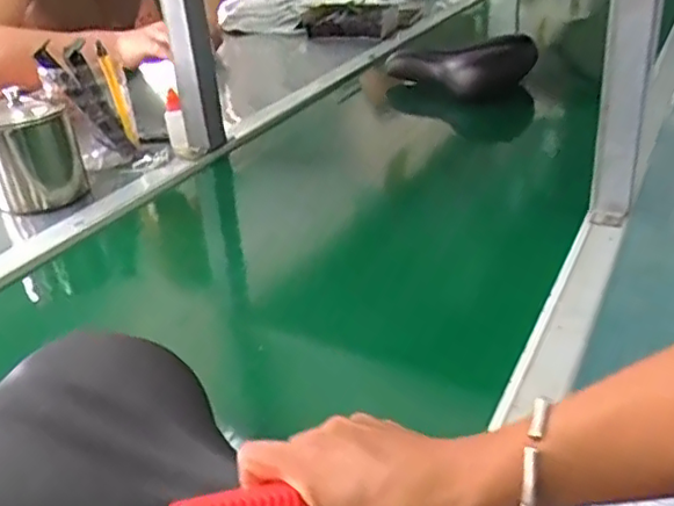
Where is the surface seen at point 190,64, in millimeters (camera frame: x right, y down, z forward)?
(-195, -252, 923)

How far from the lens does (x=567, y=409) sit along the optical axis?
11.80 inches

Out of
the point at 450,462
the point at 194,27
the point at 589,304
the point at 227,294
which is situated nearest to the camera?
the point at 450,462

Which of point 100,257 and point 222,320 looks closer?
point 100,257

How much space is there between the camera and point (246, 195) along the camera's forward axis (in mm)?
1619

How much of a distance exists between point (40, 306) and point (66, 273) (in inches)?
2.45

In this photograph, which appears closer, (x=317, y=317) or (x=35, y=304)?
(x=35, y=304)

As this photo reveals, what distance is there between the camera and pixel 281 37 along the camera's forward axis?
1738mm

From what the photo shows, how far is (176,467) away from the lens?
0.39m

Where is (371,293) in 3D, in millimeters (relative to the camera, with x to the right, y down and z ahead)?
(84, 96, 1661)

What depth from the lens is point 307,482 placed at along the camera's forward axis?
332mm

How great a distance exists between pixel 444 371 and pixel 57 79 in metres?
1.11

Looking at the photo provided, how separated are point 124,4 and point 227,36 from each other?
413 millimetres

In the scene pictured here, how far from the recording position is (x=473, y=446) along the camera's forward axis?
312mm

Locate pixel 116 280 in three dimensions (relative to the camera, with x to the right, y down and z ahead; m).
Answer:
(-0.320, 0.040, 1.003)

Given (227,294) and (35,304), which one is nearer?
(35,304)

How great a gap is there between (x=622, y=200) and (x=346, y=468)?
0.50m

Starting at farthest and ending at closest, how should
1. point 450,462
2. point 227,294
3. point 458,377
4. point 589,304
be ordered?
1. point 458,377
2. point 227,294
3. point 589,304
4. point 450,462

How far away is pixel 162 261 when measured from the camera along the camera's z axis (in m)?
1.05

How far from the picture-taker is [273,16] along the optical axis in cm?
169.5

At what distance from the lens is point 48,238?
0.76 metres

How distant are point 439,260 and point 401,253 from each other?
90 mm

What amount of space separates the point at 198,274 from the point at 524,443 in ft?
2.67
